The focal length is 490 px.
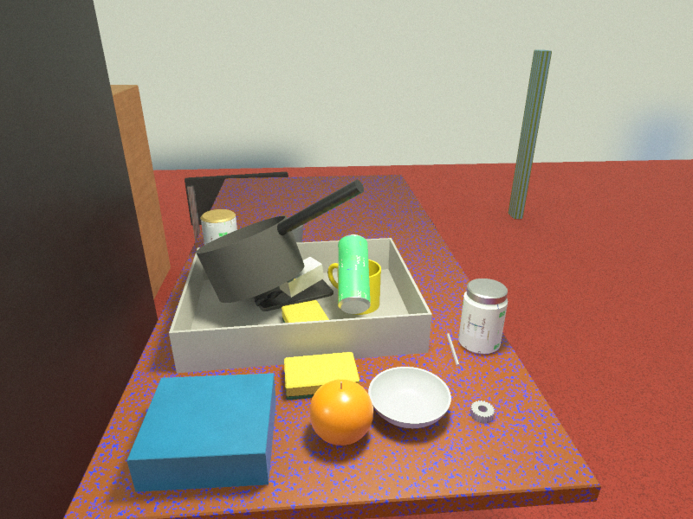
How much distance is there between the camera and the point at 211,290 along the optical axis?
0.975 m

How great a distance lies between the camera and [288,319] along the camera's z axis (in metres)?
0.831

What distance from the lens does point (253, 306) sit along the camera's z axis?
91.9 centimetres

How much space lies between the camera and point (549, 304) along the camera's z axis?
8.936ft

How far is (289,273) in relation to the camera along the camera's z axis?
0.825 m

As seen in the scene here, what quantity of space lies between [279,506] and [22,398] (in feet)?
2.467

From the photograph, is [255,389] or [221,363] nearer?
[255,389]

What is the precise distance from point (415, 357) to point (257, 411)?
0.288 metres

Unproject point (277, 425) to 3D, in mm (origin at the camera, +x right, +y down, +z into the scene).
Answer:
(-93, 224, 655)

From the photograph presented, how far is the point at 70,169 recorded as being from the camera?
1.243 m

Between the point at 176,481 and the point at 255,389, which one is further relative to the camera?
the point at 255,389

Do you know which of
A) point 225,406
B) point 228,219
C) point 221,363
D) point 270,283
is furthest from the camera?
point 228,219

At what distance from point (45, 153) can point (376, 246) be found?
79.7 centimetres

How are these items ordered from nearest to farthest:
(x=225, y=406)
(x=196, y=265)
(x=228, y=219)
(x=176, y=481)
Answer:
(x=176, y=481) → (x=225, y=406) → (x=196, y=265) → (x=228, y=219)

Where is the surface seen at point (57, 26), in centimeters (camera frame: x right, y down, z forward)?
(-71.5, -57.7, 120.2)

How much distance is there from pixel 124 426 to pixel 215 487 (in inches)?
6.82

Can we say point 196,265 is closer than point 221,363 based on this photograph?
No

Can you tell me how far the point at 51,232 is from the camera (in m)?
1.141

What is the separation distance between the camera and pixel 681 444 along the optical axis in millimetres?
1827

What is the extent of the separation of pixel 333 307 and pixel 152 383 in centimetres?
34.1

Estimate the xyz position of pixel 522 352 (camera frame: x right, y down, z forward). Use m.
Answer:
(0.844, 0.446, 2.327)

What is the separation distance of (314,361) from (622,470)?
5.041 ft

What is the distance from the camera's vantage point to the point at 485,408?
2.207 feet
